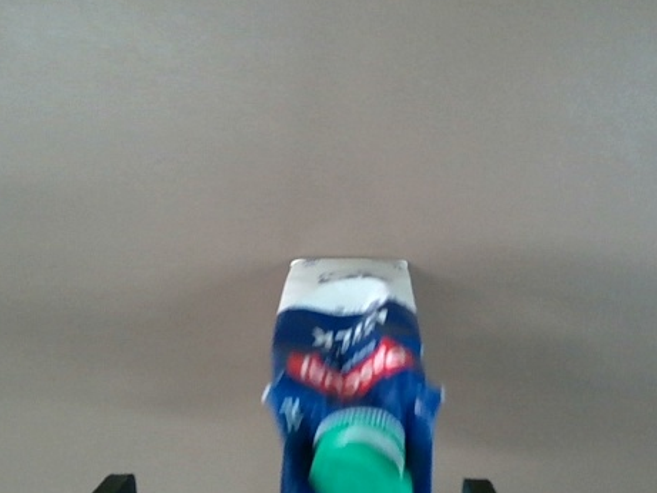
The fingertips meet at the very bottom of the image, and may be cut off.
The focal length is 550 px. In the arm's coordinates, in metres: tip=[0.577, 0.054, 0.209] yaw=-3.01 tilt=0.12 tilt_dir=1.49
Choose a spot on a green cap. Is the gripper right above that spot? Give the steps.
Green cap: pixel (358, 475)
Spot straight below the gripper: (308, 468)
Offset right in the image: about 0.015 m
Offset up in the image: about 0.001 m
Image right, in the arm's axes = (cos(yaw), sin(yaw)) = (cos(-3.01), sin(-3.01)) = (-0.991, -0.131)
Image up, in the arm's axes = (-sin(yaw), cos(yaw)) = (0.131, -0.991)
Move = offset right * image right + offset up * image up = 0.015 * (-0.991, -0.131) + 0.001 * (0.131, -0.991) = (-0.015, -0.003) m
New position = tip + move = (0.577, 0.054) + (-0.015, -0.003) = (0.562, 0.051) m
Length of the move = sqrt((-0.015)^2 + (-0.003)^2) = 0.015 m
Lined up (within 0.02 m)? 0.015 < 0.02, so yes
